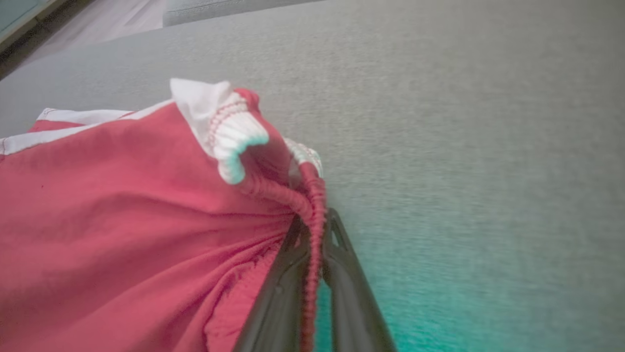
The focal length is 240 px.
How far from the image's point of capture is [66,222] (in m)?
0.115

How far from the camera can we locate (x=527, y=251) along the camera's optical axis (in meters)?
0.098

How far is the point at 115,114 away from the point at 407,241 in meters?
0.227

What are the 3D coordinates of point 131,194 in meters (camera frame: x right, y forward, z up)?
(-0.086, 0.114, -0.008)

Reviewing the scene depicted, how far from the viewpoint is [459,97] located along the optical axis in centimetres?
15.1

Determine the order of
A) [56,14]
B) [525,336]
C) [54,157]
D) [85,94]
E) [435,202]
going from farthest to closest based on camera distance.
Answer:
[56,14] → [85,94] → [54,157] → [435,202] → [525,336]

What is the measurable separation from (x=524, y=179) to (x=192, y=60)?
27.1 cm

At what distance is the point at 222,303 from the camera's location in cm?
9.2

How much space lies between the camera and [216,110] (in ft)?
0.274

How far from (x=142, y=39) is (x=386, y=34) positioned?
0.294 metres

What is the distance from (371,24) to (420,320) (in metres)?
0.225

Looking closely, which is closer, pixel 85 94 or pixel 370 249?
pixel 370 249

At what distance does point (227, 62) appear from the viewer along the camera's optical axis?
22.0 cm

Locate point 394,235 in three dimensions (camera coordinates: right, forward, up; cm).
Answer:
(3.8, 11.2, -2.8)

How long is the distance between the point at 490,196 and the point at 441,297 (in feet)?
0.179

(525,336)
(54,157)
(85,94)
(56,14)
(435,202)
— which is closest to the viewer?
(525,336)

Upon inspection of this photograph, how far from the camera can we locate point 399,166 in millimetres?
130

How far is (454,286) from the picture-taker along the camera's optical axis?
3.81 inches

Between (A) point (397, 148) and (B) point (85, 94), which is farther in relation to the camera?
(B) point (85, 94)

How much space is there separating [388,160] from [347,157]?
0.072ft

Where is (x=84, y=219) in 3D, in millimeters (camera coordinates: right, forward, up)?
(-111, 115, -21)

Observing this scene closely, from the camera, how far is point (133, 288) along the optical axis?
10.2cm

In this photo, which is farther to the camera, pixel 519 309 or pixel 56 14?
pixel 56 14
